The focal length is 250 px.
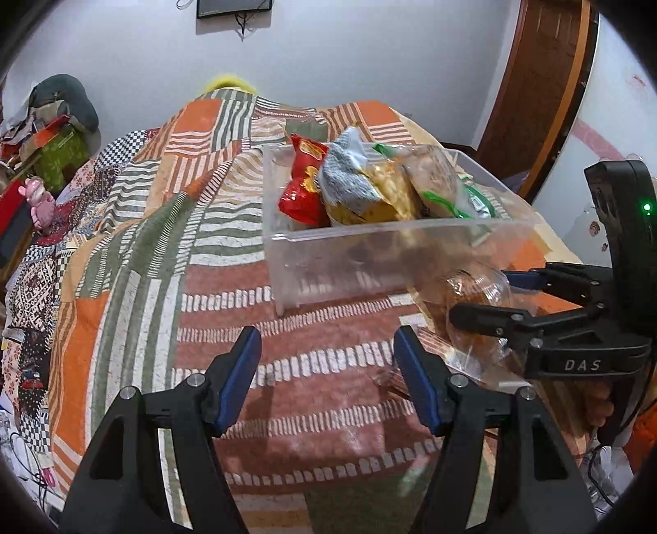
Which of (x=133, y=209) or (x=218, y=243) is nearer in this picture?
(x=218, y=243)

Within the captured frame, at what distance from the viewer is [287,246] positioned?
0.141m

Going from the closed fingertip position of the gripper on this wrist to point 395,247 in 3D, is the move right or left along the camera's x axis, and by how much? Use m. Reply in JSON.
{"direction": "right", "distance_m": 0.044}

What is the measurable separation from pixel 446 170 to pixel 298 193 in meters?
0.122

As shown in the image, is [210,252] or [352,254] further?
[210,252]

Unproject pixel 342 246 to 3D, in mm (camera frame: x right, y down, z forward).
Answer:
(8, -12, 152)

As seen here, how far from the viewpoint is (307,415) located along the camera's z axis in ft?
0.445

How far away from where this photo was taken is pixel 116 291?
0.548ft

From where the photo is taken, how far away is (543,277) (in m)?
0.147

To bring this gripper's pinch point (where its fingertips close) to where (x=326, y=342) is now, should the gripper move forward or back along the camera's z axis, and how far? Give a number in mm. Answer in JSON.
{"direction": "forward", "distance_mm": 40}

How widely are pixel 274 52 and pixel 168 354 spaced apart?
155.9 cm

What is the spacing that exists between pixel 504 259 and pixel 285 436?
0.255m

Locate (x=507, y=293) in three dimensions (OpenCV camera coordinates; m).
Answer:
(0.124, 0.019, 0.144)

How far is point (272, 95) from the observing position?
1256 millimetres

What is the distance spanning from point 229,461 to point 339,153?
0.213 metres

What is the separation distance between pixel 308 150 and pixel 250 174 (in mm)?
207

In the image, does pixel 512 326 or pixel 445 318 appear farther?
pixel 445 318

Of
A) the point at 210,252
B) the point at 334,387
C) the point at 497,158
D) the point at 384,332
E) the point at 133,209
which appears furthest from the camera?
the point at 497,158

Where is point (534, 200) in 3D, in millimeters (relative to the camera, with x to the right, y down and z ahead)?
(1139, -364, 1026)

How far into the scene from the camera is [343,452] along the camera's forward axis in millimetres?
118

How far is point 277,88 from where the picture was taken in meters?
1.223

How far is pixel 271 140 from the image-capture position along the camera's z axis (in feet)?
1.547

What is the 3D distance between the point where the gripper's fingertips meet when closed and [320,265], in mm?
47

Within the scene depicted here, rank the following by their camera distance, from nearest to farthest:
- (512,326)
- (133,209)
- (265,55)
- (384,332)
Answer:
(512,326) → (384,332) → (133,209) → (265,55)

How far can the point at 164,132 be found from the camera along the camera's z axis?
483 millimetres

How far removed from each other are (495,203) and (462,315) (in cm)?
17.4

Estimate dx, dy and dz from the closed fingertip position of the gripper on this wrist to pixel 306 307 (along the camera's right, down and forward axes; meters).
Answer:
(-0.018, -0.003, 0.063)
